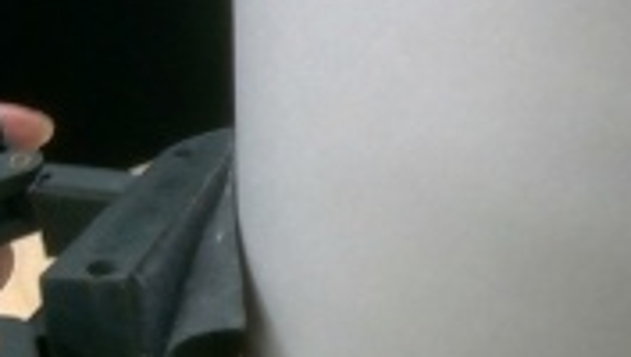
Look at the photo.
1. Does point (5, 62) or point (258, 151) sit farther from the camera?
Point (5, 62)
2. Between point (130, 8) and point (8, 340), what's closest to the camera?
Point (8, 340)
3. Please report the distance between the lens and point (368, 137). Write numbers in words.
Fifty-nine millimetres
4. point (180, 5) or point (272, 162) nearer to camera
Point (272, 162)
5. Estimate the real-world distance between point (8, 340) and point (272, 162). Write numbers in words.
Twenty-five millimetres
6. How far is it from point (130, 8) over to point (5, 62)? Write numbers in words.
One hundred ninety-four millimetres
